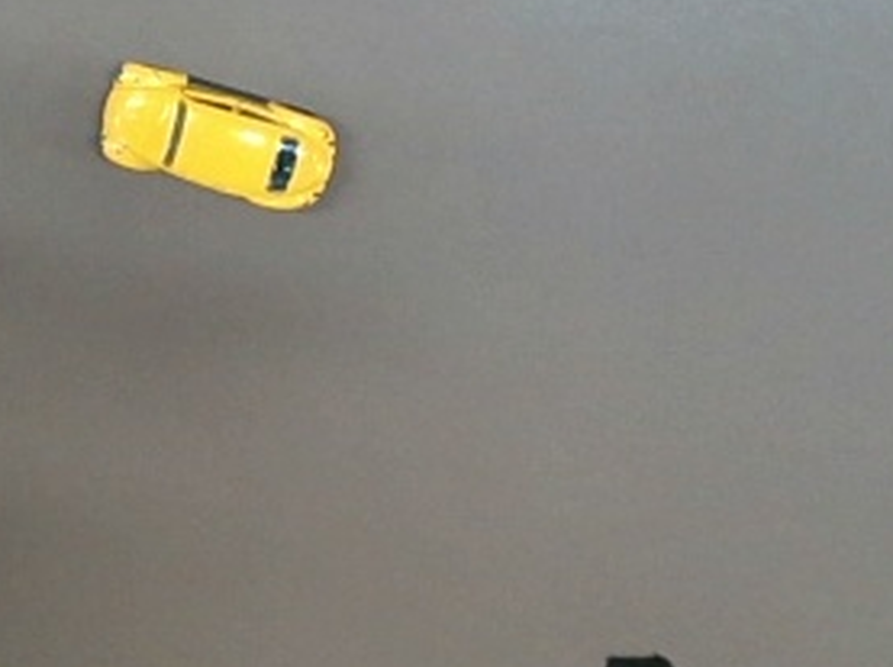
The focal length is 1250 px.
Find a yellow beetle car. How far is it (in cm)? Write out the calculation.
Location: (246, 146)
Edge pixels: (107, 106), (331, 170)
Span in pixels = √((331 − 107)² + (170 − 106)²) = 233 px
Physical span ≈ 10.1 cm
Depth = focal length × physical span ÷ span in pixels = 1250 × 10.1 ÷ 233 = 54.2 cm
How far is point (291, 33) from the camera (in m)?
0.572
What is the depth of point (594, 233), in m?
0.578
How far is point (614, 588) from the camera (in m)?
0.612
